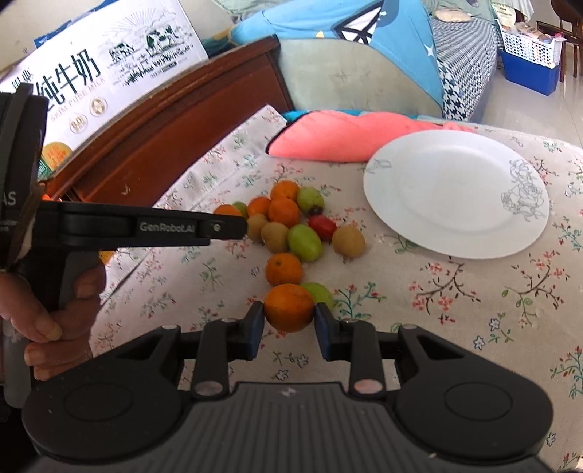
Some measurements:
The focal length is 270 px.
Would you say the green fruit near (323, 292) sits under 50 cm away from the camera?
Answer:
yes
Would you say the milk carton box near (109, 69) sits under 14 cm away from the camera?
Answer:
no
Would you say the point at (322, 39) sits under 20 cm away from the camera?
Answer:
no
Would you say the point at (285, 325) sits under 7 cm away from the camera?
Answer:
no
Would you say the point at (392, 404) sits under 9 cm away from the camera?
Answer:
yes
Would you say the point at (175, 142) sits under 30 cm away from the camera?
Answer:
no
